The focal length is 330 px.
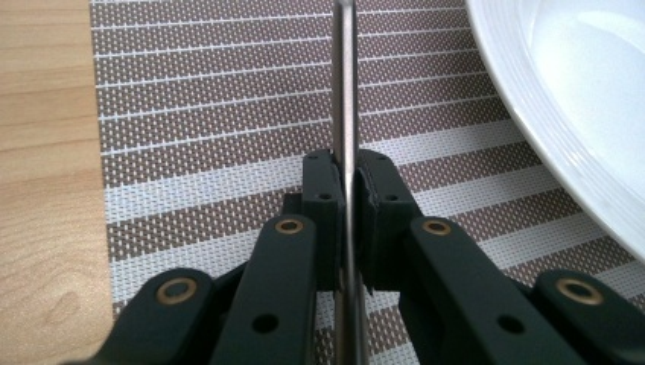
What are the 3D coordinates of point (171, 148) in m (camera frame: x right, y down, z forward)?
(-0.050, -0.011, 0.109)

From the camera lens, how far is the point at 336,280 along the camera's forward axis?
0.08 m

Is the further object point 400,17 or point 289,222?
point 400,17

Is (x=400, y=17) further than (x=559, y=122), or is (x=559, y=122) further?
(x=400, y=17)

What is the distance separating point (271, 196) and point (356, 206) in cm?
3.2

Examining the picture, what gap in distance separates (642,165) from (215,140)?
0.17 meters

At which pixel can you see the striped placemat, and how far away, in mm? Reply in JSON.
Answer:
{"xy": [213, 114], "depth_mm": 116}

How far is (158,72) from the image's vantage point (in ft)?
0.39

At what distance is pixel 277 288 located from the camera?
0.06 m

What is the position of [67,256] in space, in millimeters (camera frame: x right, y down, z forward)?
(-72, 21, 93)

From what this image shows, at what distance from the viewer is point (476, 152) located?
0.13 metres

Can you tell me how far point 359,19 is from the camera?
0.15m

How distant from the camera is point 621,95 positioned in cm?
15.1

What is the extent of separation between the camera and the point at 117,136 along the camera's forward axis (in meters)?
0.11

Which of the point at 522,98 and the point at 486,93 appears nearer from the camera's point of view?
the point at 522,98

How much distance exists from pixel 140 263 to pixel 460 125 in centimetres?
12.5

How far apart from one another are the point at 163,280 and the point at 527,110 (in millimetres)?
105

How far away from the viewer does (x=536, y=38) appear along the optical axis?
0.487 feet
